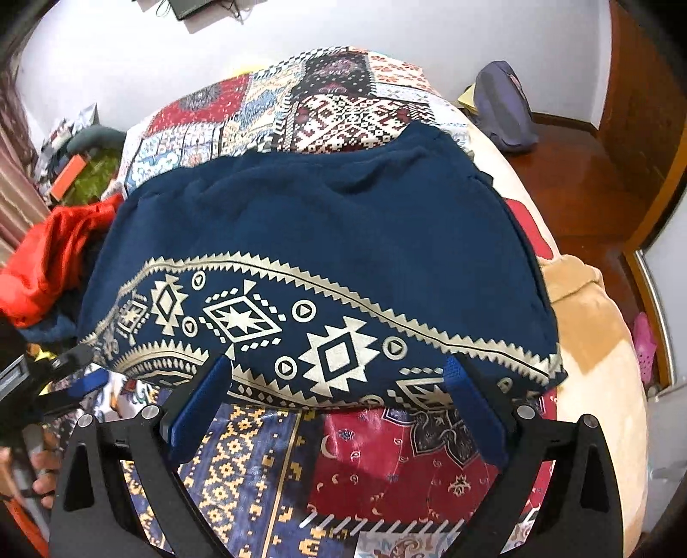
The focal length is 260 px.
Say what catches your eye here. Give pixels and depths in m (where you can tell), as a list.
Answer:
- purple bag [507,107]: 0.793 m
- tan blanket [592,326]
- navy blue garment [326,240]: 0.151 m
- patchwork bedspread [343,107]: 0.334 m

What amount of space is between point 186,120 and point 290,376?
599mm

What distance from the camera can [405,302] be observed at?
0.13m

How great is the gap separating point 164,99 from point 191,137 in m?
1.12

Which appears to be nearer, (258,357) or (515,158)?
(258,357)

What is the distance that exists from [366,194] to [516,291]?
0.11 metres

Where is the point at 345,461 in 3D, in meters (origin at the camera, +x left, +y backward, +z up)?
(-0.006, -0.130, -0.103)

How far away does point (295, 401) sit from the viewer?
0.416 feet

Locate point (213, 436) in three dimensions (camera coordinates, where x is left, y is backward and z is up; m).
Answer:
(0.081, -0.142, -0.101)

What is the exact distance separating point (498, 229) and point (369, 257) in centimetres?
8.5

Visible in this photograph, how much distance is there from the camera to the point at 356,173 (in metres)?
0.17

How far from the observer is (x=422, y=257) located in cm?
14.0

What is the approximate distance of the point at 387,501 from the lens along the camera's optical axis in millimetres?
113

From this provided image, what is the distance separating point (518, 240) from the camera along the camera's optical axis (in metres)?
0.14

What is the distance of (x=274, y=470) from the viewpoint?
0.420 feet

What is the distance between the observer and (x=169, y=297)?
0.15 m

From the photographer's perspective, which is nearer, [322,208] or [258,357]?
[258,357]

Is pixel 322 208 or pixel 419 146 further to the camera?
pixel 419 146
